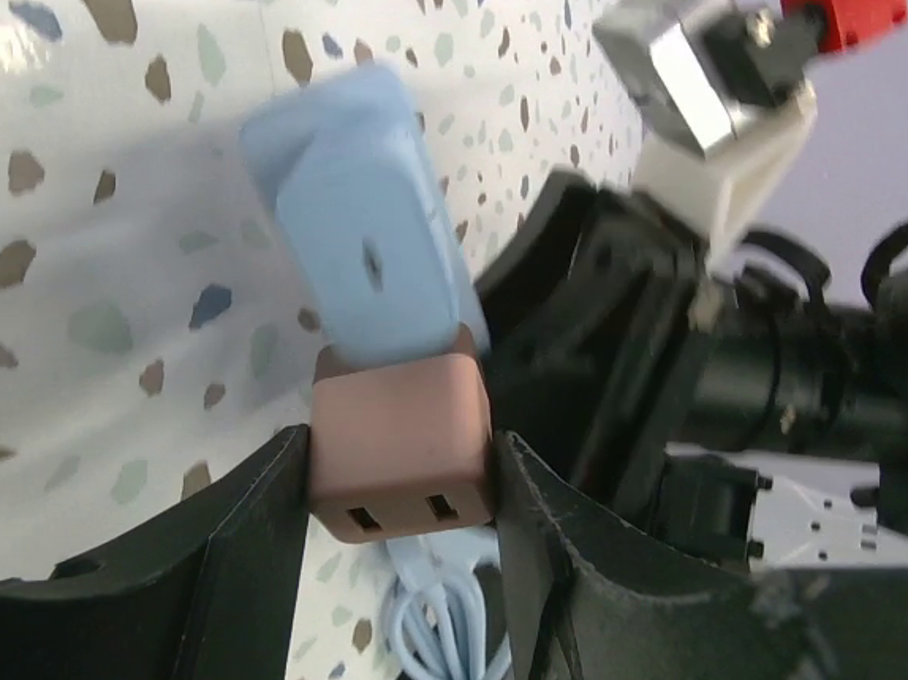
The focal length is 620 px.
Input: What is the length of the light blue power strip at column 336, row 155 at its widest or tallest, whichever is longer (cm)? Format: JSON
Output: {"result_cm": 7}
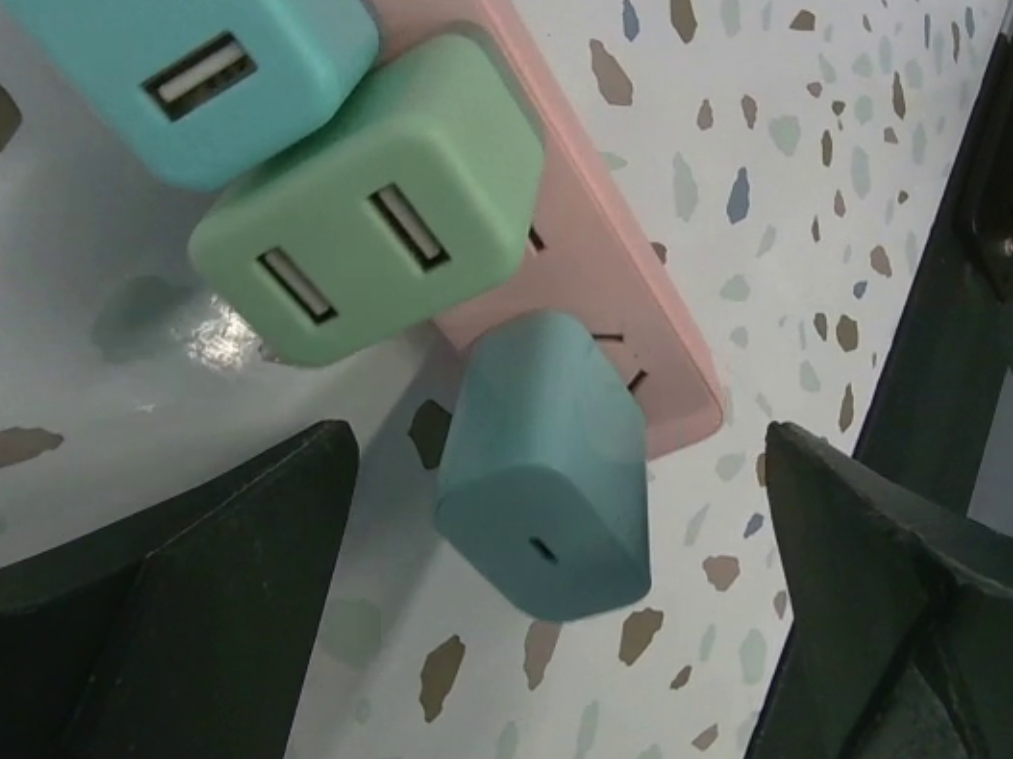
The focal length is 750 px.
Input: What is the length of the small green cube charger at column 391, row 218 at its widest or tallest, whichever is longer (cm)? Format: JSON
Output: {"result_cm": 5}
